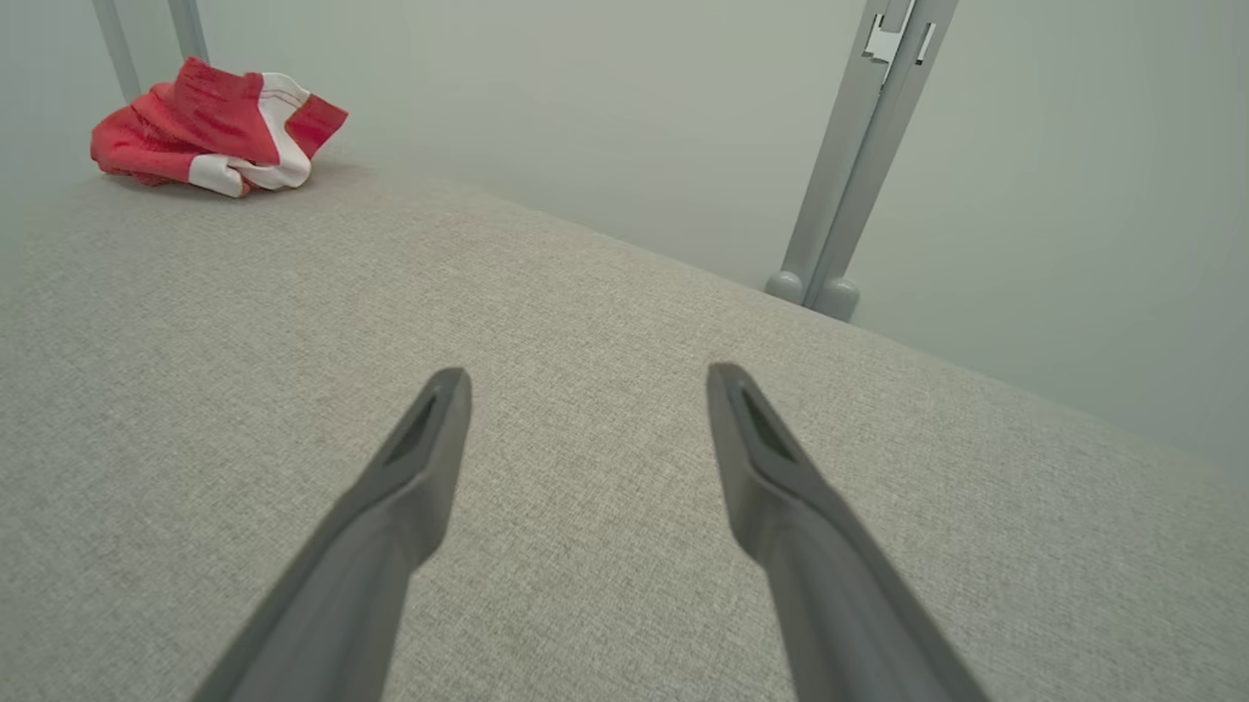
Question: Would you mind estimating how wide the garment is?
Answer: 3 in

